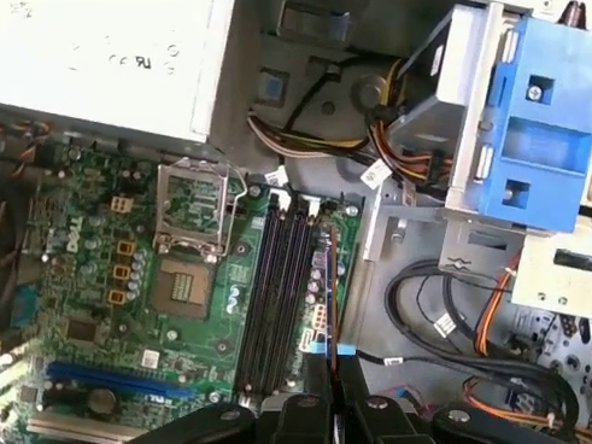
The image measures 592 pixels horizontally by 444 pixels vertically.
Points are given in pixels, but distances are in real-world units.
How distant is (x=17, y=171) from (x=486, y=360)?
340mm

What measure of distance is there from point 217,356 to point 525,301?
22.7 cm

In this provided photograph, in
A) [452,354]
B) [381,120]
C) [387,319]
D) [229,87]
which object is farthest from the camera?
[387,319]

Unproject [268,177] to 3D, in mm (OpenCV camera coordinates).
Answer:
(-20, -32, 355)

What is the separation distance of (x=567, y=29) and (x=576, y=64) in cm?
1.4

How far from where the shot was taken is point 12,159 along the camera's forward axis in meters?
0.300

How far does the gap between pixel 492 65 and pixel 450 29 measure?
0.024 metres

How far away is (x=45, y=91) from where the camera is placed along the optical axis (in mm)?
203

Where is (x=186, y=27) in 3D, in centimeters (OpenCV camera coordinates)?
(-4.6, -8.2, 20.3)

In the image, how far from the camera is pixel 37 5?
20.1 centimetres

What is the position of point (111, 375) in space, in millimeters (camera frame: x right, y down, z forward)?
(-136, 113, 346)

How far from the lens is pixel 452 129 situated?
25.4 cm

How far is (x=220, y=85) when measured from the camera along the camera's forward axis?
0.209 m

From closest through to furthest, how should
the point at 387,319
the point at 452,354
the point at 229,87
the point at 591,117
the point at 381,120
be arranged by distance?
the point at 591,117 < the point at 229,87 < the point at 381,120 < the point at 452,354 < the point at 387,319

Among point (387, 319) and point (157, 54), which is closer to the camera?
point (157, 54)

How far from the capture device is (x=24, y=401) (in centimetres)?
35.3

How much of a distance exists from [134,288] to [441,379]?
243 mm

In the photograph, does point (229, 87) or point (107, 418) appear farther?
point (107, 418)

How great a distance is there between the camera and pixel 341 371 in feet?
0.499

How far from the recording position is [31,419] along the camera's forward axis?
341mm

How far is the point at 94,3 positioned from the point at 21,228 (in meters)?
0.160

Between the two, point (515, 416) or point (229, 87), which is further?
point (515, 416)

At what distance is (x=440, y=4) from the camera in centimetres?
21.1
